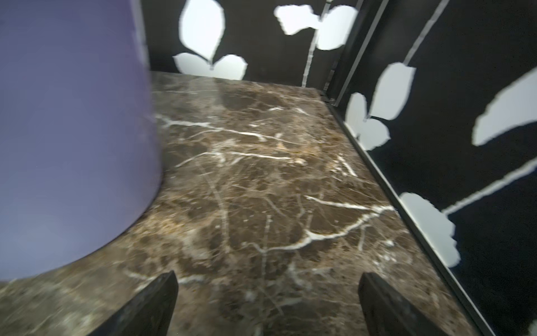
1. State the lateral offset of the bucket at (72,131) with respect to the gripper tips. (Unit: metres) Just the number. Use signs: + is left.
0.096
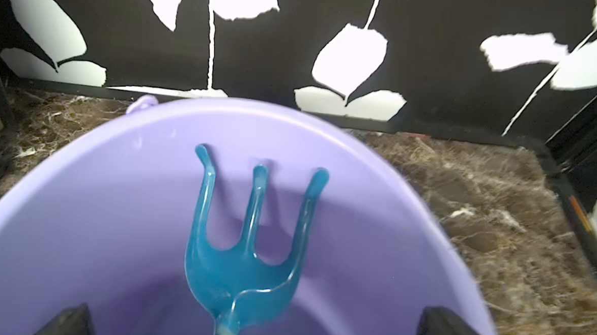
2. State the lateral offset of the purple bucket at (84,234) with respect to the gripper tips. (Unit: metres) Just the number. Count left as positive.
0.092
